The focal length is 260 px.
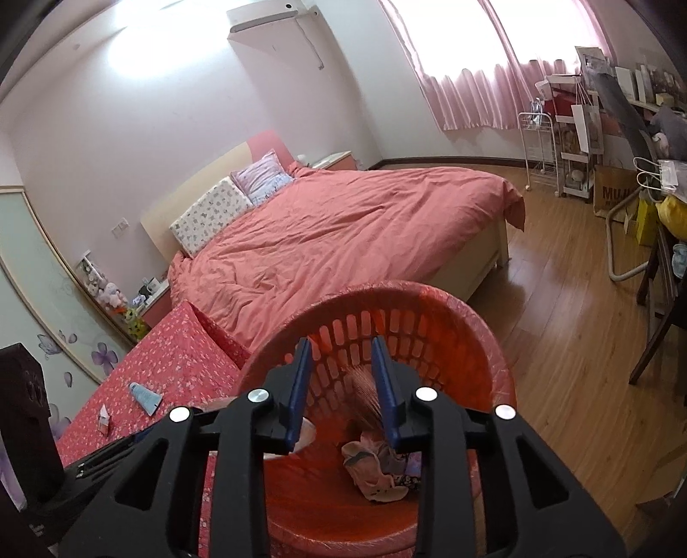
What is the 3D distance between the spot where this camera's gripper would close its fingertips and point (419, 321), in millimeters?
171

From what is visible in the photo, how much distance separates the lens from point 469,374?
22.9 centimetres

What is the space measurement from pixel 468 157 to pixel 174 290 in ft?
8.611

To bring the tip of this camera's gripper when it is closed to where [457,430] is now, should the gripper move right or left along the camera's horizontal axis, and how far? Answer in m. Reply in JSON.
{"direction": "right", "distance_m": 0.030}

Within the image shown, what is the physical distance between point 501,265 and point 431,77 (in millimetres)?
1776

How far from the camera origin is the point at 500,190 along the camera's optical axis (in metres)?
0.834

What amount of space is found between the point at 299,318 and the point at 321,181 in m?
1.602

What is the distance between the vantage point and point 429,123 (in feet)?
6.992

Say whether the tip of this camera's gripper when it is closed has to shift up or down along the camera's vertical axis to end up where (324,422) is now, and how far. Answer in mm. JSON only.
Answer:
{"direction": "down", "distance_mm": 172}

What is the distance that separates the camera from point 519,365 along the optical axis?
728 millimetres

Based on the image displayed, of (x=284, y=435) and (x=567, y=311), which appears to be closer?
(x=284, y=435)

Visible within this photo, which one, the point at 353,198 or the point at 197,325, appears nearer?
the point at 197,325

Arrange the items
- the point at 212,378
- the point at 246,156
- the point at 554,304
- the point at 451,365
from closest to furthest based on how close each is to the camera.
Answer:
1. the point at 451,365
2. the point at 212,378
3. the point at 554,304
4. the point at 246,156

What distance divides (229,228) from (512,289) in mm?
1882

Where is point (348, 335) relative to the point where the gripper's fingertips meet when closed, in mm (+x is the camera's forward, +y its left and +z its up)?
(206, -4, -34)

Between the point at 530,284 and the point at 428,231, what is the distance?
0.601 m

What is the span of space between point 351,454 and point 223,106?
2635 millimetres

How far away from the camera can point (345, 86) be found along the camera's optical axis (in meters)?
2.411

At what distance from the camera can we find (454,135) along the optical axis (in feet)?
6.644

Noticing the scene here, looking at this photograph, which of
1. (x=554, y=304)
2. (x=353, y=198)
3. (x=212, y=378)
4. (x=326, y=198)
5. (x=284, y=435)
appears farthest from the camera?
(x=326, y=198)

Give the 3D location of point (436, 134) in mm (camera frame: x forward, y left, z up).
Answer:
(2169, -888, 1402)

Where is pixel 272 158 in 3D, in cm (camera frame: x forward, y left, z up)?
(213.8, 64.7, 109.7)

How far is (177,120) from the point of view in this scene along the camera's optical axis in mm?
1660

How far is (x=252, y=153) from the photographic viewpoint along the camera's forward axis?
6.838 feet

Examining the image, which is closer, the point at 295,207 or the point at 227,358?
the point at 227,358

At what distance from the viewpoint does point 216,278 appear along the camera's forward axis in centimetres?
125.0

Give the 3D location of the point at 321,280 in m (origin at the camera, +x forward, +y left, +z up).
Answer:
(0.788, 0.069, 0.000)
